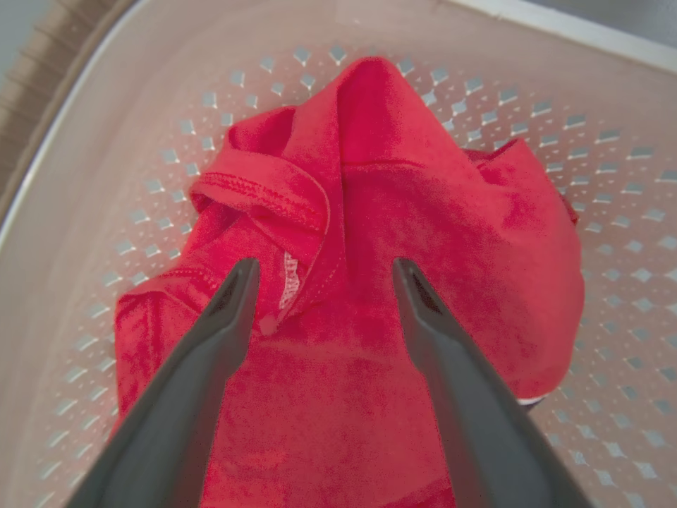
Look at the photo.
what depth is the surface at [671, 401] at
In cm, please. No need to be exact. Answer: about 12 cm
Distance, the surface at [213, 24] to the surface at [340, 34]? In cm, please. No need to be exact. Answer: about 4 cm
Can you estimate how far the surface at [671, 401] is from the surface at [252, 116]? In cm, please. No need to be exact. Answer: about 19 cm
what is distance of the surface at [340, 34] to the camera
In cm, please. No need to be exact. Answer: about 12 cm
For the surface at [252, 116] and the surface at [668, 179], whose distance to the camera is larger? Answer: the surface at [252, 116]
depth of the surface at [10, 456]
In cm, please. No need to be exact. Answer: about 12 cm
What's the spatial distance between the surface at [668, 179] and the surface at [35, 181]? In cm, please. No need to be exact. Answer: about 20 cm
